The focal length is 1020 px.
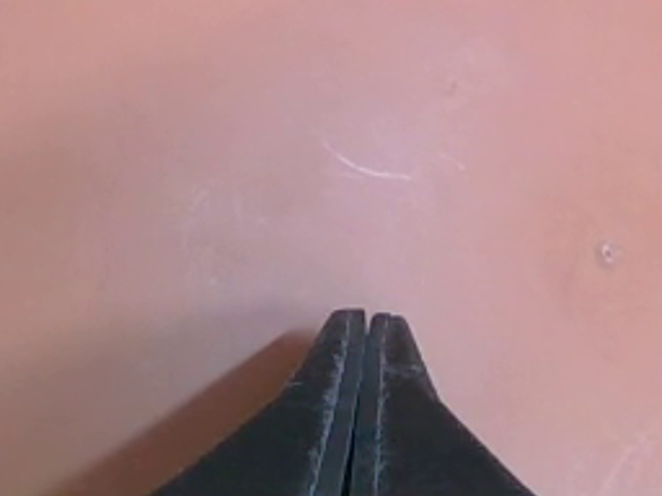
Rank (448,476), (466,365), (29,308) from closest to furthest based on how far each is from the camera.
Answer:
(448,476) → (29,308) → (466,365)

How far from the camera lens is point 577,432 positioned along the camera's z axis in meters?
0.166

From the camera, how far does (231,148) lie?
0.153 m

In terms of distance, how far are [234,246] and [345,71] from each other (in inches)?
1.35

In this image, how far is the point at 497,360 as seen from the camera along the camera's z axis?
0.536ft

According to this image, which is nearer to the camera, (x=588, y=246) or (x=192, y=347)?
(x=192, y=347)

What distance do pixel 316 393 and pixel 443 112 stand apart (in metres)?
0.072

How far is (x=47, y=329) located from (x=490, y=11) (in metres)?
0.090

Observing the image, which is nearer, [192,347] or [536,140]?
[192,347]

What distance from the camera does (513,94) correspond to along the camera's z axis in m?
0.172

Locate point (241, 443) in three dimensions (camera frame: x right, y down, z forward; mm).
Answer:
(-8, 18, 97)

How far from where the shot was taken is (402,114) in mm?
164

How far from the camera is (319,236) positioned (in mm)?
156

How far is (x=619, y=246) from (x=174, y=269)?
78 millimetres

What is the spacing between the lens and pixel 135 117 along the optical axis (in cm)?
14.8

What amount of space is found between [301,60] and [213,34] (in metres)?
0.014

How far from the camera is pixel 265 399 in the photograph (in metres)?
0.148

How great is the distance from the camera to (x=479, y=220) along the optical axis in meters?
0.166

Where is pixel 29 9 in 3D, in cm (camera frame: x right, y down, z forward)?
(-4.2, -3.4, 14.6)

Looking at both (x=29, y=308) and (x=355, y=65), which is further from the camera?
(x=355, y=65)

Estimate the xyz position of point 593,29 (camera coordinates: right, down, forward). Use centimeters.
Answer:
(4.8, -4.0, 18.0)

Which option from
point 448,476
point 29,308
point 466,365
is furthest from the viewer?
point 466,365

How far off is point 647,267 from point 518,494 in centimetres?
10.4
